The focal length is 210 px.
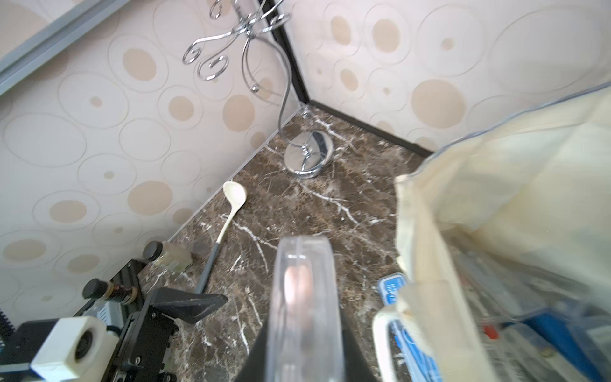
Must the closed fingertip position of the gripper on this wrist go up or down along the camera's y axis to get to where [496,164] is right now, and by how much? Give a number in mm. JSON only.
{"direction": "up", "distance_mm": 73}

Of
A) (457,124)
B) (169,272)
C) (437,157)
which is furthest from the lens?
(169,272)

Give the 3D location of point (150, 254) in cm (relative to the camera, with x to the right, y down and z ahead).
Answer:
(-34.6, 13.5, 47.8)

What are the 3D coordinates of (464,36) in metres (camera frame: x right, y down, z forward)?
(0.234, -0.209, 0.312)

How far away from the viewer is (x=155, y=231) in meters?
0.647

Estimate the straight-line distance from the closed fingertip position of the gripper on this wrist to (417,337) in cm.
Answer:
8.7

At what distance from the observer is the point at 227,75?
0.575 meters

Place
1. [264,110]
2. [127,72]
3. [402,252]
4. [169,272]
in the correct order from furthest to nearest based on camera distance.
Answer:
[264,110]
[169,272]
[127,72]
[402,252]

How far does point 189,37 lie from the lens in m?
0.484

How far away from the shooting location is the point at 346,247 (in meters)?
0.443

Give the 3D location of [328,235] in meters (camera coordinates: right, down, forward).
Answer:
(0.052, 0.094, 0.468)

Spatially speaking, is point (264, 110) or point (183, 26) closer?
point (183, 26)

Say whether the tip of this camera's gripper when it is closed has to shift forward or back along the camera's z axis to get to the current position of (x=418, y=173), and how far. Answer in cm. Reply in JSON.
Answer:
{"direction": "forward", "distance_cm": 7.8}

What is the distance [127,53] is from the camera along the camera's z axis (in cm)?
43.0

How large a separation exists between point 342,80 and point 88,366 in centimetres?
63.1

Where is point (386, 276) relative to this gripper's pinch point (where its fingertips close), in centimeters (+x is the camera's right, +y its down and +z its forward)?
(15.1, 9.8, 29.7)

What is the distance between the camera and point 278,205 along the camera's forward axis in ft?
1.822

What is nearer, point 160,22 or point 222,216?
point 160,22

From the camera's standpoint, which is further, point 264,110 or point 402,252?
point 264,110

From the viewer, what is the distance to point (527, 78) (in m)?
0.292

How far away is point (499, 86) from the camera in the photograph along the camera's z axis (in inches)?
12.70

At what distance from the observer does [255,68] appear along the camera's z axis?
2.020 feet

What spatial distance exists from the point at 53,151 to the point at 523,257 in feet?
2.687

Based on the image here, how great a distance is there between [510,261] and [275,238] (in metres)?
0.418

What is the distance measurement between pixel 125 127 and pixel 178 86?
14.7 centimetres

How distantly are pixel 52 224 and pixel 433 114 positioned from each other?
2.837 feet

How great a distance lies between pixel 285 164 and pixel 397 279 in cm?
37.4
